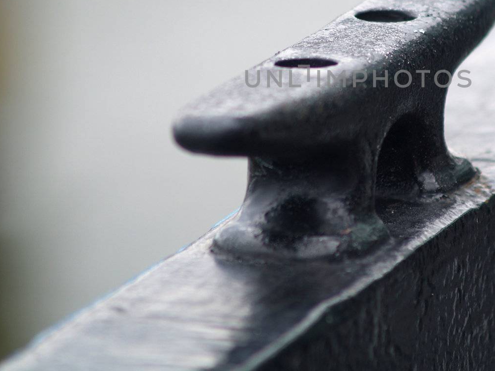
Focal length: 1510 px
how long the mounting hole at pixel <305, 63> is (centimeters)?
~2 centimetres.
